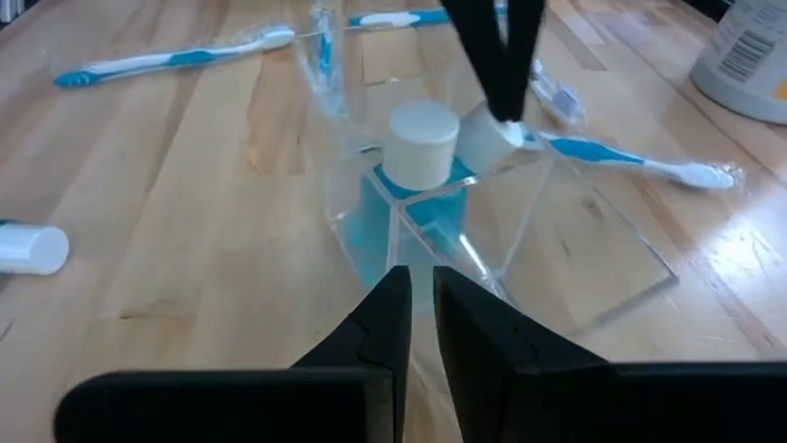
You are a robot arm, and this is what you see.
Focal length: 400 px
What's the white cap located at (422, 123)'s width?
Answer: 2.0 cm
